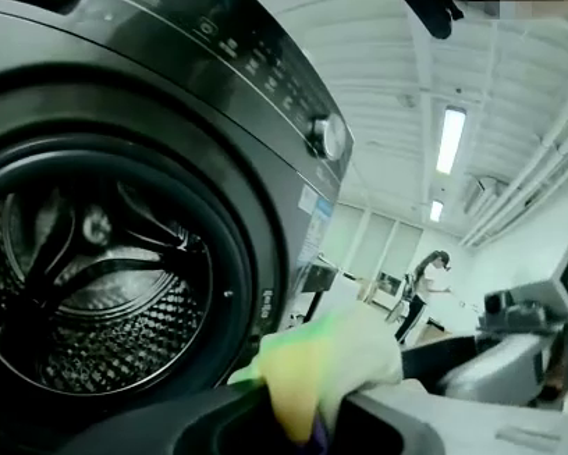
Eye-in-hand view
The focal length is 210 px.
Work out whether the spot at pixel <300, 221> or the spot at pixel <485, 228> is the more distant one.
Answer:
spot at pixel <485, 228>
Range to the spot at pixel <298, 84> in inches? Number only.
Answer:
9.0
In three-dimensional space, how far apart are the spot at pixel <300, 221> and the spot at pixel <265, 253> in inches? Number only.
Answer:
2.7
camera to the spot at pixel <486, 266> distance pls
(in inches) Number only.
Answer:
108.6
